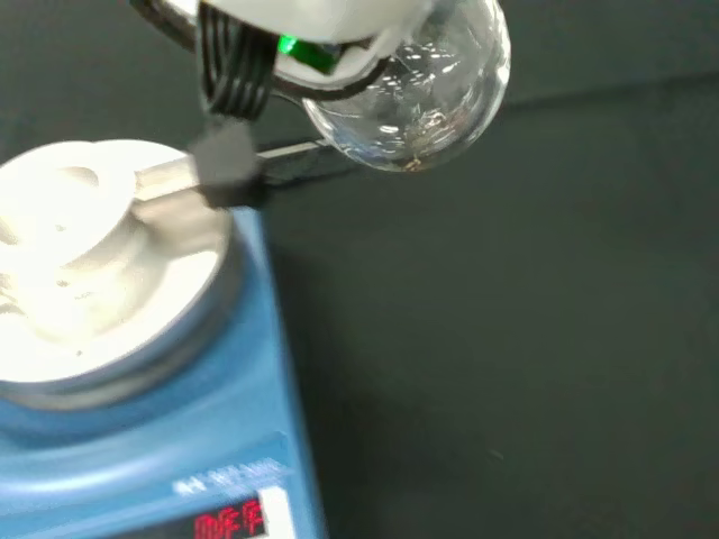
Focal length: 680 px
Query: Give the depth of the plate at (91, 261) relative to the camera. Report lengths in m. Write "unknown" for anything that's not in the picture.
Result: 0.290 m
Query: What distance is pixel (117, 210) from the camera at in m?
Result: 0.296 m
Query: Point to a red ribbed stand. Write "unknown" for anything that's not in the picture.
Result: unknown
Query: Depth of pixel (656, 62) from the viewer in m?
Result: 0.490 m
